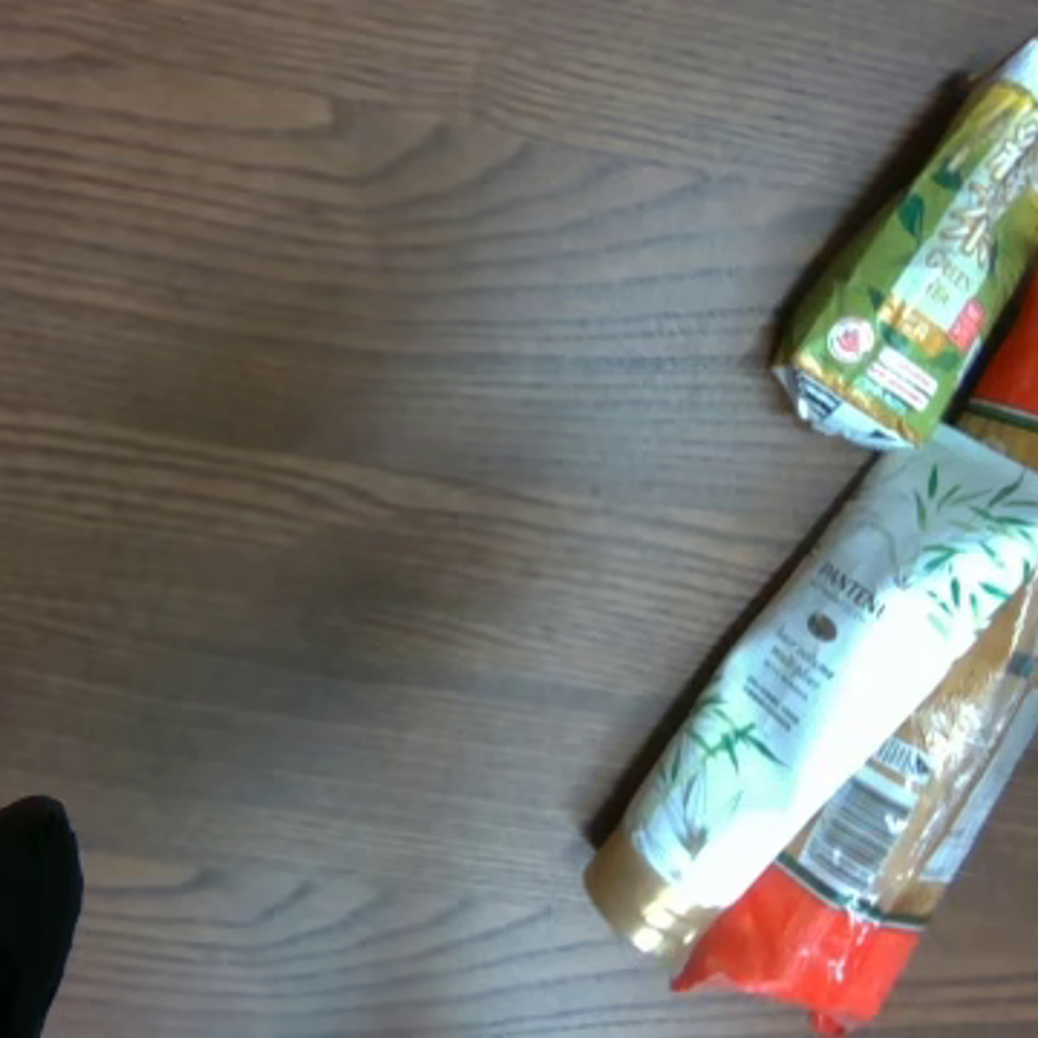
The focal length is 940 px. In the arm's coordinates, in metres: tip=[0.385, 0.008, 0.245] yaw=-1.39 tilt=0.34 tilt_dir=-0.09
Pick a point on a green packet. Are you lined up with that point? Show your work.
Green packet: at (892, 318)
Spot straight below the gripper: (485, 524)
Error right in the picture ~ 0.129 m
Error up in the picture ~ 0.074 m
Picture right, in the arm's axes = (cos(yaw), sin(yaw)) = (cos(-1.39), sin(-1.39)) = (0.180, -0.984)
Picture up, in the arm's axes = (-sin(yaw), cos(yaw)) = (0.984, 0.180)
Move = error right * picture right + error up * picture up = 0.129 * (0.180, -0.984) + 0.074 * (0.984, 0.180) = (0.096, -0.114) m
Goal = tip + move = (0.385, 0.008) + (0.096, -0.114) = (0.481, -0.106) m
Length of the move = sqrt(0.096**2 + (-0.114)**2) = 0.149 m
Lined up (within 0.02 m)? 0.149 >= 0.02, so no
